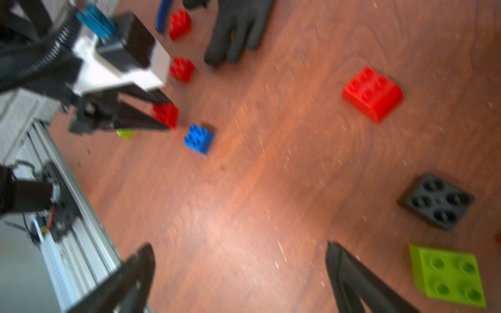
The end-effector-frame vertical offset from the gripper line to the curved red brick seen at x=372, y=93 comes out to 6.0 centimeters up.
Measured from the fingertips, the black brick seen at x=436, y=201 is 16.7 centimeters away.
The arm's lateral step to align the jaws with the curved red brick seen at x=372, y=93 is 13.0 centimeters to the right.
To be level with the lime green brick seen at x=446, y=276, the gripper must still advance 1.8 centimeters.
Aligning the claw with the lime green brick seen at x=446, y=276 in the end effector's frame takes 15.1 centimeters to the right and 4.6 centimeters down.
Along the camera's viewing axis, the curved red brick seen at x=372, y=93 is 17.7 centimeters out.
